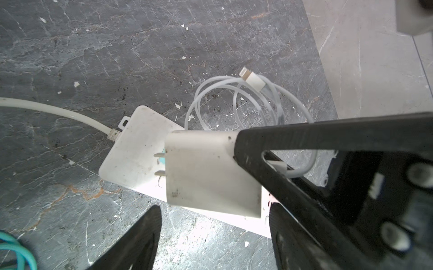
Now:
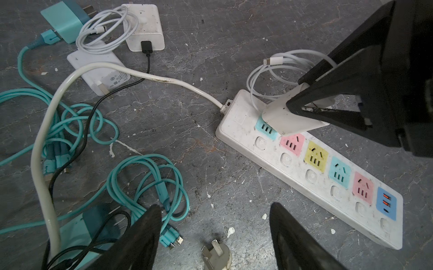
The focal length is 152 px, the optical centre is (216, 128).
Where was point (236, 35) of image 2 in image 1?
[142, 15]
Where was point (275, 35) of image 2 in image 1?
[198, 24]
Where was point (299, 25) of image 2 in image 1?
[227, 14]
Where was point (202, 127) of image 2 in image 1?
[78, 163]
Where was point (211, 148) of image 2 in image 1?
[95, 193]
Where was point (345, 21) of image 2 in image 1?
[273, 17]
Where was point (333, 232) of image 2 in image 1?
[246, 245]
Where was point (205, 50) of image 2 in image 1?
[84, 34]
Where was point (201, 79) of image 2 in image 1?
[76, 84]
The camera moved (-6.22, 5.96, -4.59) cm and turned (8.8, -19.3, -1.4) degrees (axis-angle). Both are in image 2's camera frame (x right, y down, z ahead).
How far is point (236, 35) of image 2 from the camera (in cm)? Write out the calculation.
In image 1: (142, 15)
Lens distortion: small, but non-square pixels can throw off triangulation
Depth: about 30.3 cm
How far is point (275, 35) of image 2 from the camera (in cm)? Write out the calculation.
In image 1: (198, 24)
Lens distortion: small, but non-square pixels can throw off triangulation
Depth: about 32.6 cm
